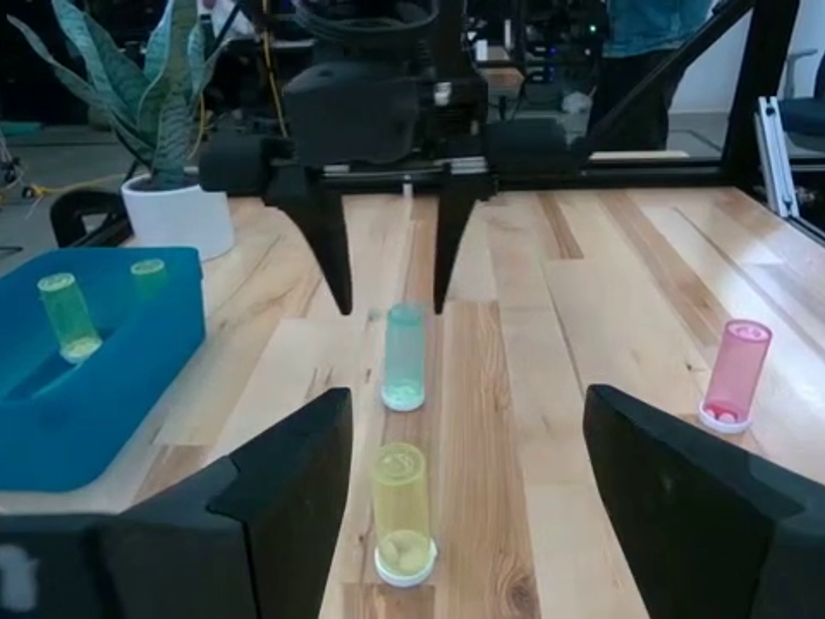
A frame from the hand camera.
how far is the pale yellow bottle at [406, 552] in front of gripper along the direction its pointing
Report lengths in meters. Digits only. 0.092
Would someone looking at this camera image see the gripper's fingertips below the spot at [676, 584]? no
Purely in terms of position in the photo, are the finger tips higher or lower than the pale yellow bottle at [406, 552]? higher
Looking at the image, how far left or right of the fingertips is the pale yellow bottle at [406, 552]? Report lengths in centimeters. left by 1.8
